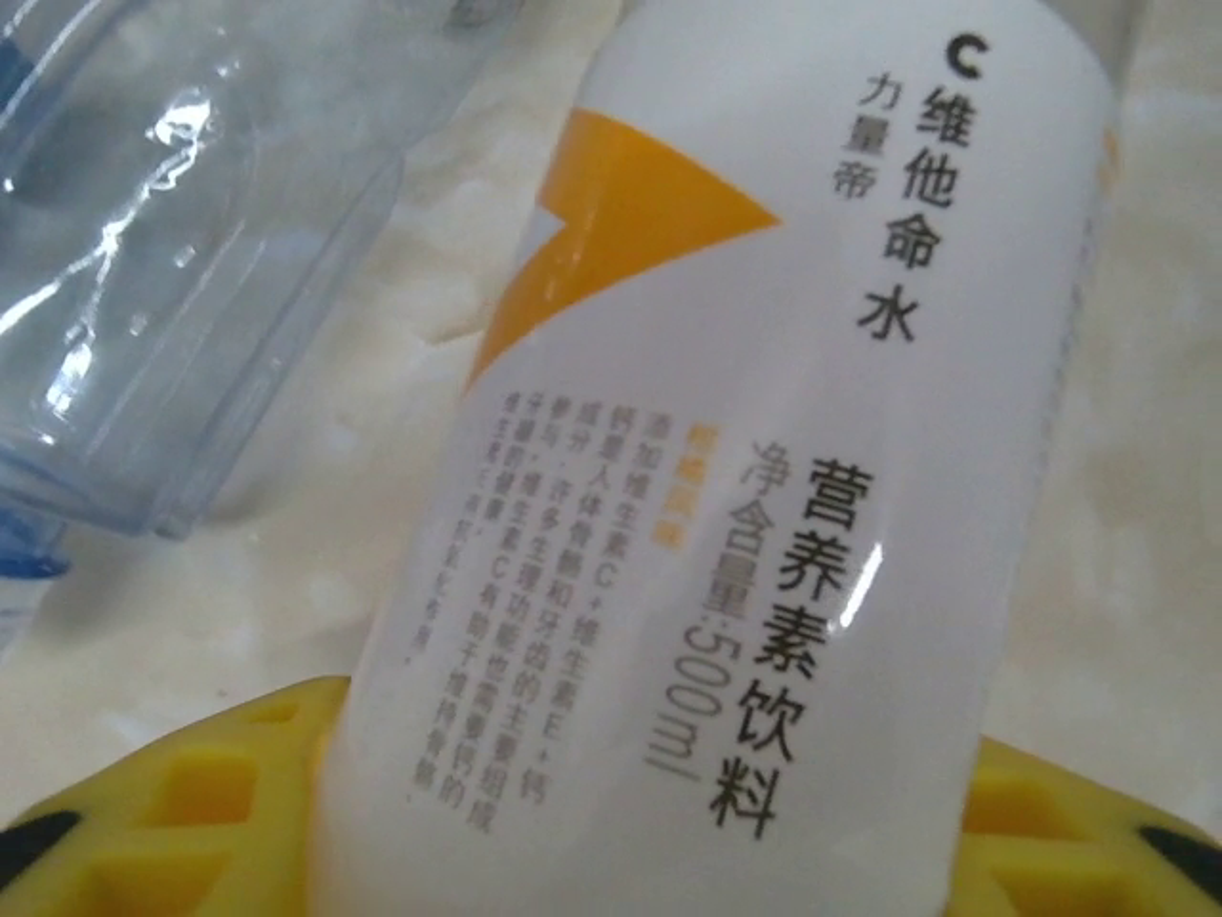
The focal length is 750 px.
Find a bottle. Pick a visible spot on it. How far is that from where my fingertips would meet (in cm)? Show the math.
Where the fingertips would meet: at (604, 739), depth ≈ 9.4 cm
Bottle: at (680, 658), depth ≈ 5.4 cm
Ahead = object depth − fingertip depth = 5.4 − 9.4 = -4.0 cm
Right of the fingertips ≈ 0.5 cm
Down from the fingertips ≈ -2.0 cm
Total distance = √(ahead² + right² + down²) = √((-4.0)² + 0.5² + (-2.0)²) = 4.5 cm
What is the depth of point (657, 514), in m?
0.056
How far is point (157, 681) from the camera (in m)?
0.117
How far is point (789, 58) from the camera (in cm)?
6.0
